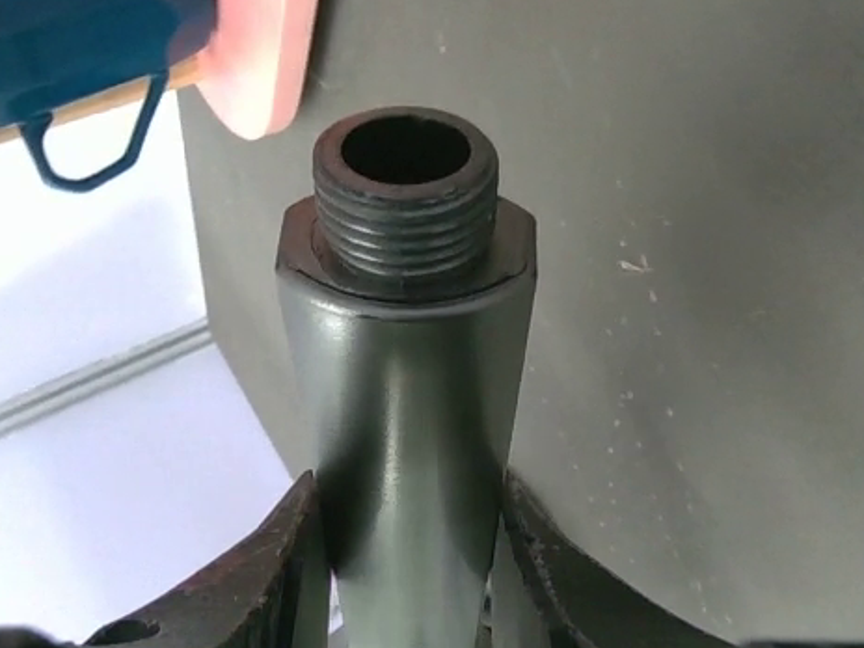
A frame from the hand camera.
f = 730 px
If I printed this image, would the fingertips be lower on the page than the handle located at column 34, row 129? Yes.
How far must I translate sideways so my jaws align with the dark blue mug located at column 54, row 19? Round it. Left 15 centimetres.
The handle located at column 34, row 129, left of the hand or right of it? Left.
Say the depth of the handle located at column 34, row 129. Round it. 32 centimetres.
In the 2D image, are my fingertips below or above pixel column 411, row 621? Above.
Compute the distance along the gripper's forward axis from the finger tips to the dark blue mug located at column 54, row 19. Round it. 22 centimetres.
